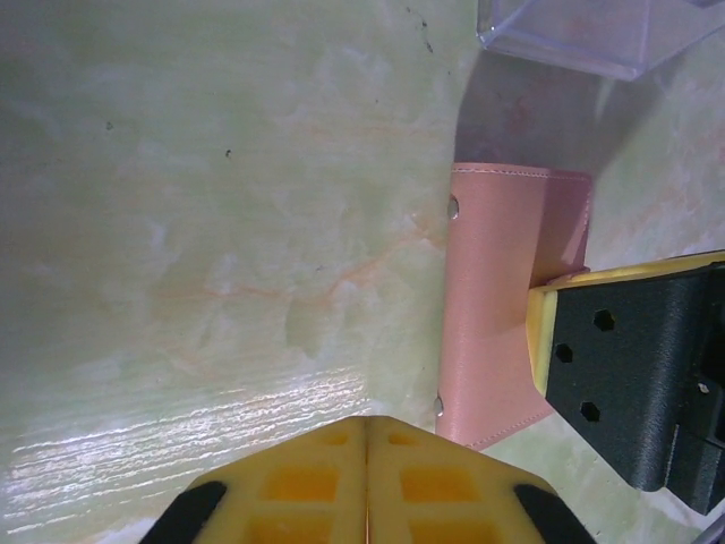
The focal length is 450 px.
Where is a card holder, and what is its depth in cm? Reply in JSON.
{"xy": [499, 330], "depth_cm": 16.0}
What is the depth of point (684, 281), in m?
0.102
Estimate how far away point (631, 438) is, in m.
0.116
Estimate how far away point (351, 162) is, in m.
0.141
